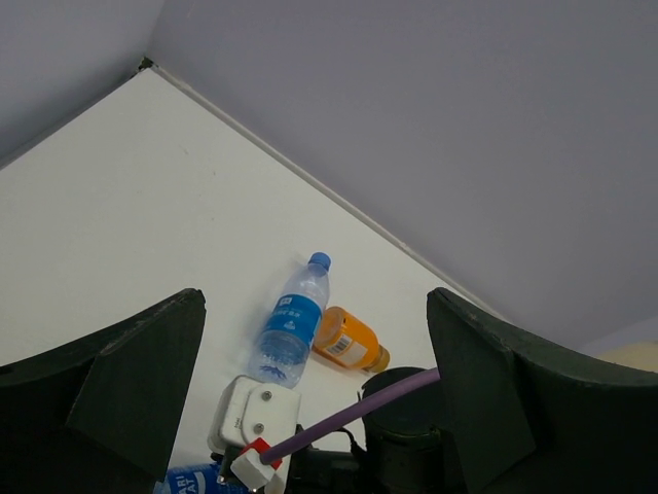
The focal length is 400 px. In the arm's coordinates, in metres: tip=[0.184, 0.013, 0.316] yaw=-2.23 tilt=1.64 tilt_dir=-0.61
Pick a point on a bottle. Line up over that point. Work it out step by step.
Bottle: at (280, 355)
Spot straight below the gripper: (99, 482)
Error right in the picture ≈ 0.129 m
Error up in the picture ≈ 0.138 m
Picture right, in the arm's axes = (cos(yaw), sin(yaw)) = (cos(-2.23), sin(-2.23)) = (-0.612, -0.790)
Picture up, in the arm's axes = (-sin(yaw), cos(yaw)) = (0.790, -0.612)
Move = error right × picture right + error up × picture up = 0.129 × (-0.612, -0.790) + 0.138 × (0.790, -0.612) = (0.030, -0.186) m
Goal = tip + move = (0.184, 0.013) + (0.030, -0.186) = (0.214, -0.173) m
Length of the move = √(0.030² + (-0.186)²) = 0.188 m
Lined up already (within 0.02 m)? 0.188 ≥ 0.02, so no
